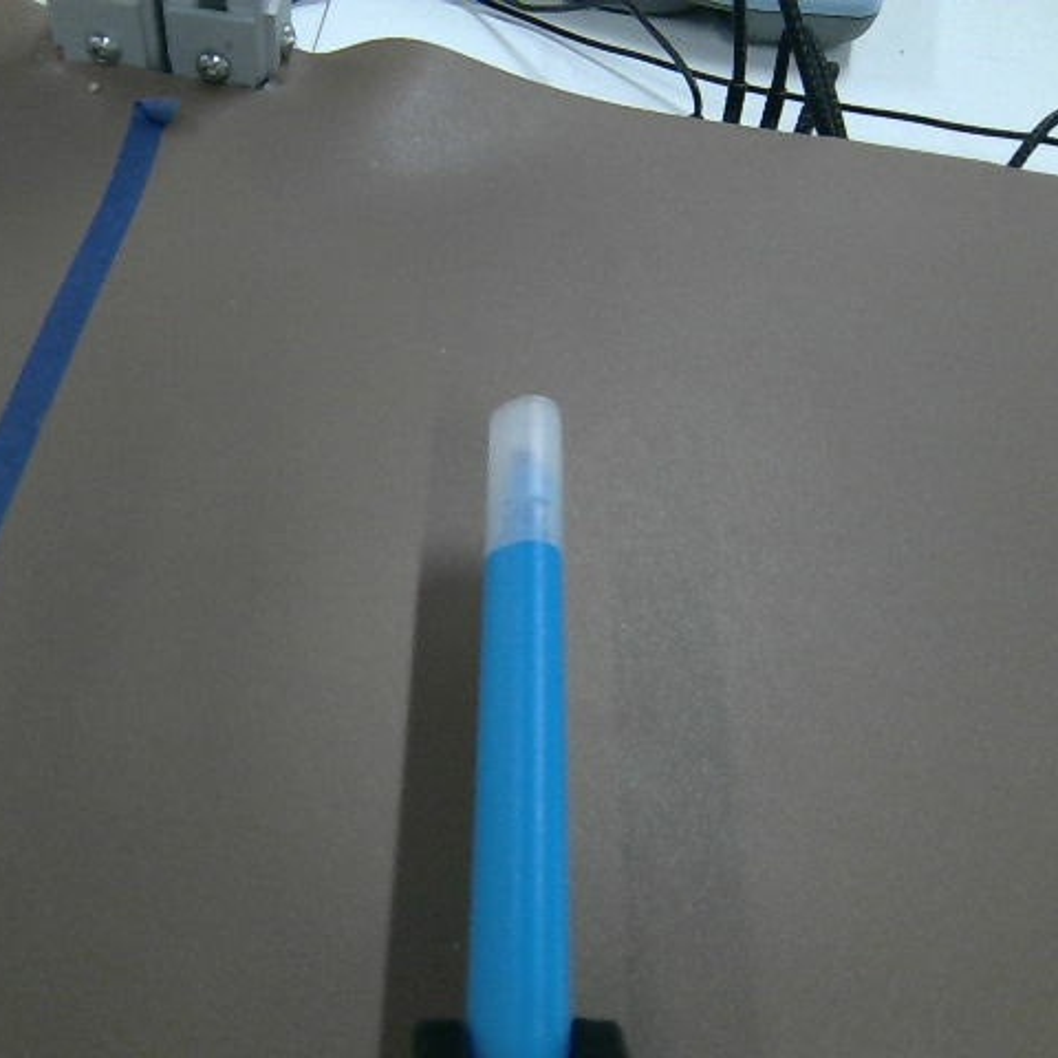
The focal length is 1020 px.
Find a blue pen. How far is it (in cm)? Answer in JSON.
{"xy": [519, 975], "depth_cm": 14.7}
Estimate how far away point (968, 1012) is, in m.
0.19
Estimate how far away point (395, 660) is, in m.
0.21
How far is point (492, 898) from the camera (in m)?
0.15
